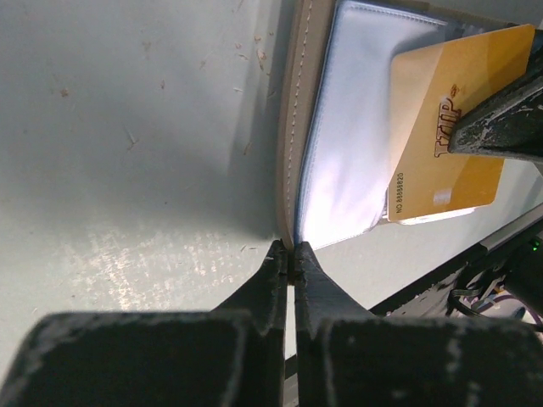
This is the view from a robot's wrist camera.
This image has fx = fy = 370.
i need the depth for the spot at pixel 160,19
(in centimeters)
8.7 cm
Given the spot at pixel 428,334 and the spot at pixel 417,154, return the one farther from the camera.
the spot at pixel 417,154
Which one is farther, camera-wise: the spot at pixel 240,91 or the spot at pixel 466,250?
the spot at pixel 466,250
Q: distance between the spot at pixel 160,19 and the spot at pixel 428,334? (in centimeters)
8.7 cm
How far is the spot at pixel 133,158 from me, looking through this camera? (in centimeters)
10.2 cm
Would you say the spot at pixel 15,307 lies more than 20 cm from where the camera is? Answer yes or no.
no
What is the Euclidean distance between the spot at pixel 417,154 and the spot at pixel 15,307? (in centimeters)
15.3 cm
